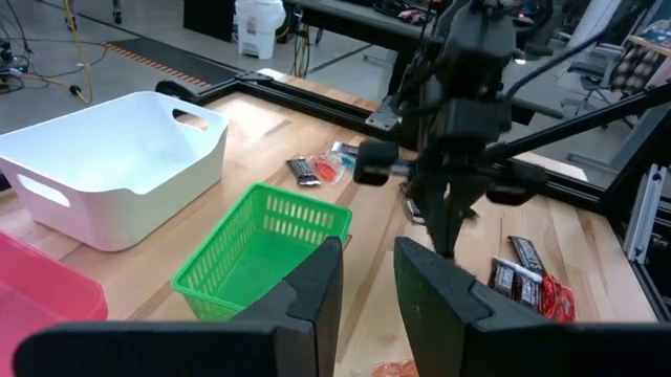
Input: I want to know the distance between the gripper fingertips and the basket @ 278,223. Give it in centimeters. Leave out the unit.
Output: 28.2
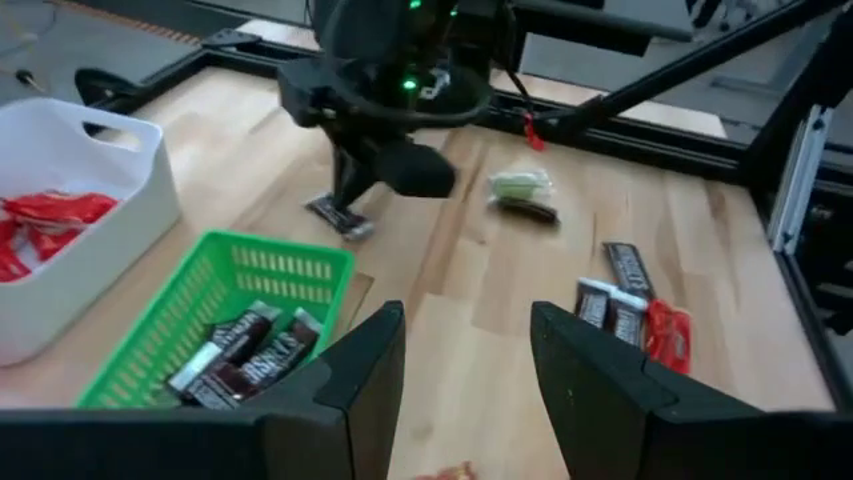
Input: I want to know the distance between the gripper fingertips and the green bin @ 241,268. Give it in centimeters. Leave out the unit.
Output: 26.4
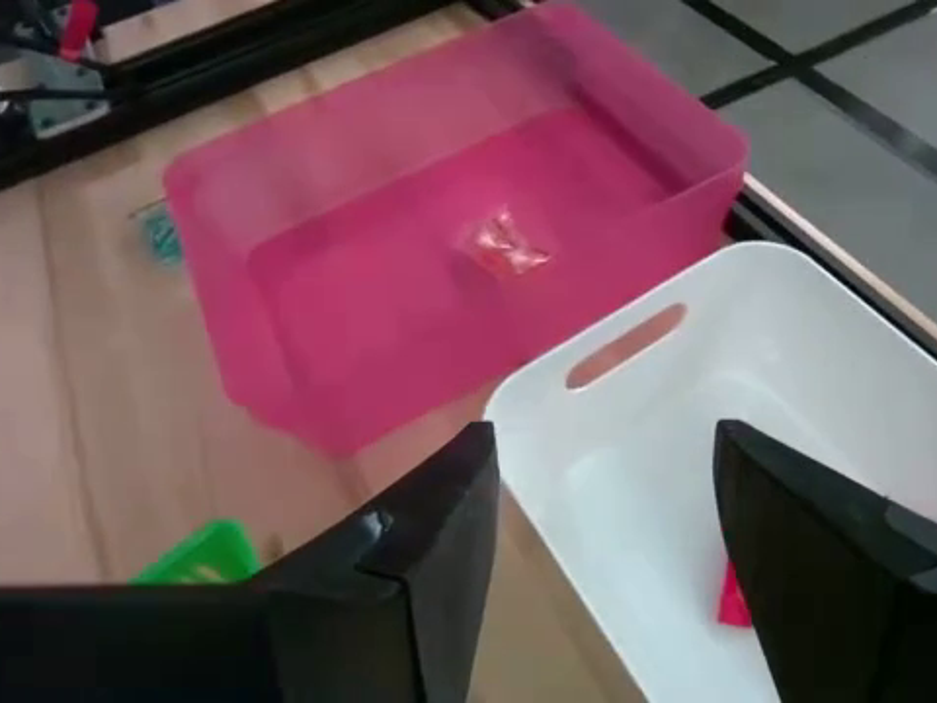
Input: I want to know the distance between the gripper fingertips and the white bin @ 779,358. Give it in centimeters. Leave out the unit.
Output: 19.3
